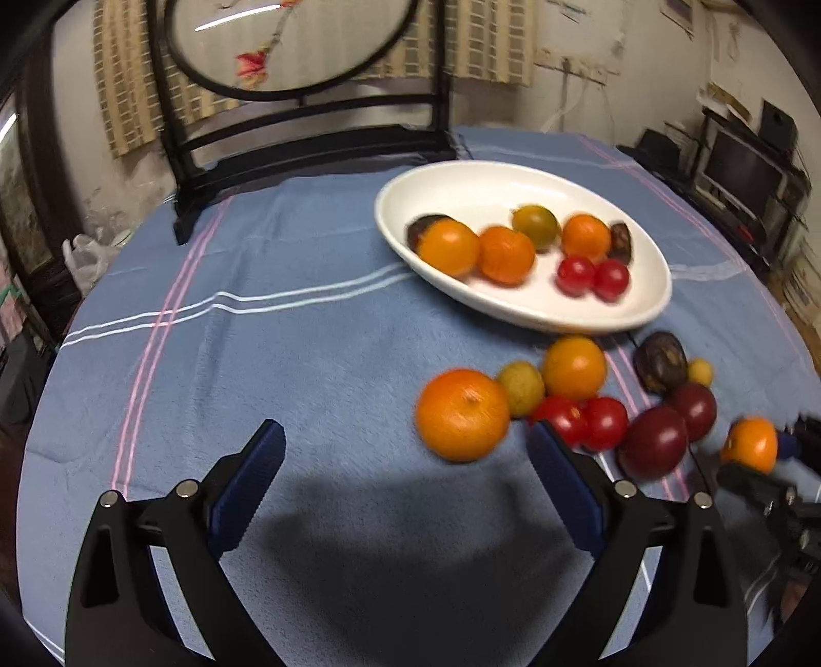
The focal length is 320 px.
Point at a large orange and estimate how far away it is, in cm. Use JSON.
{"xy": [463, 413], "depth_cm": 12.6}
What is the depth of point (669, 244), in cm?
27.0
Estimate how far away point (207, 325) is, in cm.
19.8
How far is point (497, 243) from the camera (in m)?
0.188
